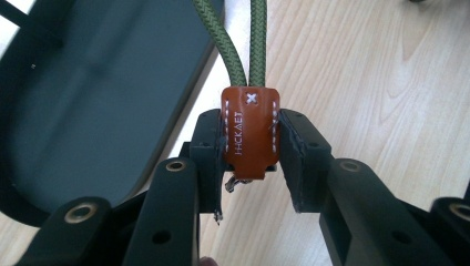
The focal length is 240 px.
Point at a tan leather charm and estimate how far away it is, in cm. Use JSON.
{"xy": [249, 102], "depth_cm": 10.1}
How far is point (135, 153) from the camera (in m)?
0.230
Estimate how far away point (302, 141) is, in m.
0.083
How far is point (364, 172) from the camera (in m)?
0.075
